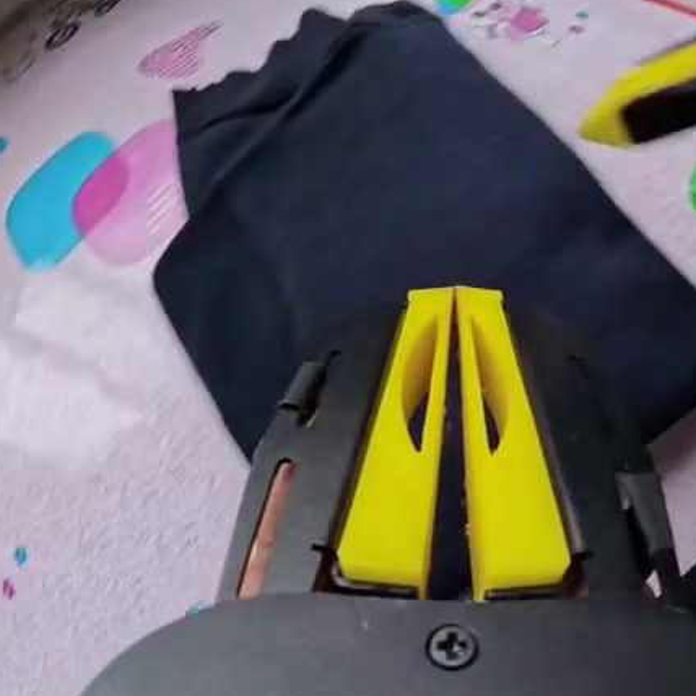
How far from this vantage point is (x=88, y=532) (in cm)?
30.4

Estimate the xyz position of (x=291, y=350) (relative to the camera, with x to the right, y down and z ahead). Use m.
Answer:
(-0.034, 0.002, 0.275)

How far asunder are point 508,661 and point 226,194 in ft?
1.11

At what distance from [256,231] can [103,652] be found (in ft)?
1.07

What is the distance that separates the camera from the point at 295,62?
35.1 centimetres

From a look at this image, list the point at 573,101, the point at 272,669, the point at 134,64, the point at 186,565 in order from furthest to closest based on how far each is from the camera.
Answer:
the point at 134,64 → the point at 573,101 → the point at 186,565 → the point at 272,669

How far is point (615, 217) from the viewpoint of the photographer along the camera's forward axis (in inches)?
9.93

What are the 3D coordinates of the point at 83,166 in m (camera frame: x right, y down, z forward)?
(-0.282, -0.176, 0.416)

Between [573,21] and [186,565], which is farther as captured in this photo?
[573,21]

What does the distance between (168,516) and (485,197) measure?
0.30 meters

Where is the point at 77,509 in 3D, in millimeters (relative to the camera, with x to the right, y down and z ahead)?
(-208, 123, 311)

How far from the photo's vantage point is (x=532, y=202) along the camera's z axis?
10.59 inches

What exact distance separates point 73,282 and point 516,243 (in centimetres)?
36.5

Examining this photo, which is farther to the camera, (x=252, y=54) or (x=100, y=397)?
(x=252, y=54)

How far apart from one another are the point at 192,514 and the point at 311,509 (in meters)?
0.26

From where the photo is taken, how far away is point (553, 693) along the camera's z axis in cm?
4.3

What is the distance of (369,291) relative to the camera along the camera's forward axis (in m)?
0.28

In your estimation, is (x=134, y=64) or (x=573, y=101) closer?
(x=573, y=101)

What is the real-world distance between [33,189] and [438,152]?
42.8 centimetres

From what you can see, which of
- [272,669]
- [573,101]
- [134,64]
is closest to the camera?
[272,669]

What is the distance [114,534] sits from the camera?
0.30m

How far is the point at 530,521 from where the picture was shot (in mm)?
68

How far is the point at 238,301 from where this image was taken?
29.5 cm
